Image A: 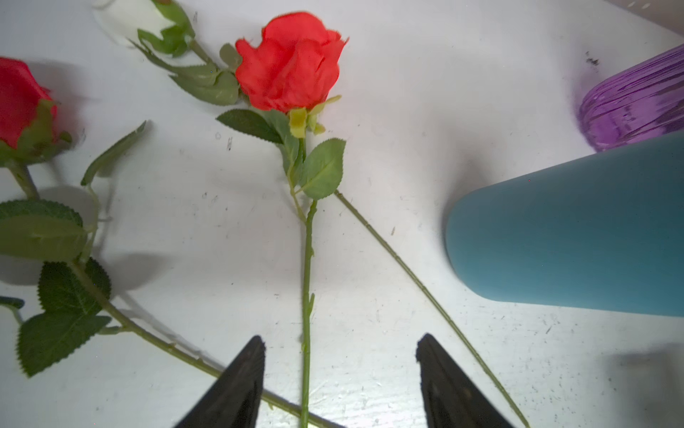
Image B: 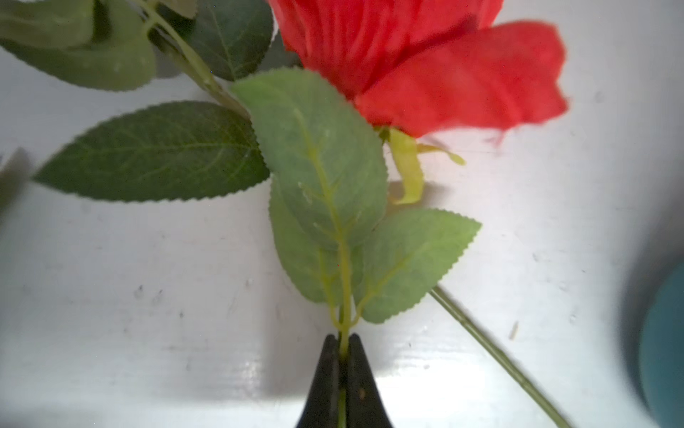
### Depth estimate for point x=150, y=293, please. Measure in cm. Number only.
9.8

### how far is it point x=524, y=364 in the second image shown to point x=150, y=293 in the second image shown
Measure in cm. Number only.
16.3

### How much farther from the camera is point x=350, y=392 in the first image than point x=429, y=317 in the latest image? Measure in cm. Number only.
8.0

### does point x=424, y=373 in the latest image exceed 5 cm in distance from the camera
Yes.

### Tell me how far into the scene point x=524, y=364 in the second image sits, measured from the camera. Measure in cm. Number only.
10.7

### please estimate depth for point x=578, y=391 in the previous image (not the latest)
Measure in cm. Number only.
23.6

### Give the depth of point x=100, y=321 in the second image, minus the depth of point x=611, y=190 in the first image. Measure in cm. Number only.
-2.4

